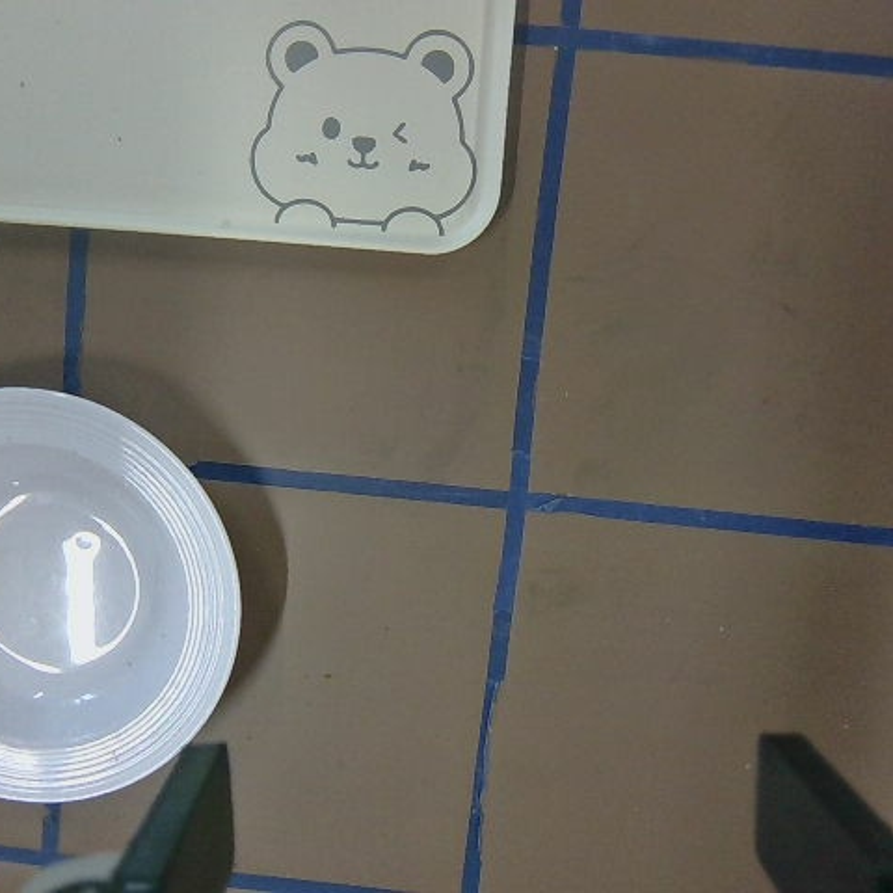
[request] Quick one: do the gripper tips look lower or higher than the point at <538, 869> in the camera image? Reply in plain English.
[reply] In the camera image, the gripper tips appear higher than the point at <538, 869>.
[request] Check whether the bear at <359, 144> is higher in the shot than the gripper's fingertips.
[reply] Yes.
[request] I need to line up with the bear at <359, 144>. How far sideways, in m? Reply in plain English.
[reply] The TCP must translate sideways to align with the bear at <359, 144>, by 0.046 m left.
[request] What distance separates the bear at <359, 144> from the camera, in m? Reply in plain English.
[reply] As far as I can tell, the bear at <359, 144> is 0.446 m from the camera.
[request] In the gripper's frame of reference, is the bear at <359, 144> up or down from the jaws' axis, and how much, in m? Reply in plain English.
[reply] The up/down move of the end effector in its own frame that lines it up with the bear at <359, 144> is 0.181 m up.
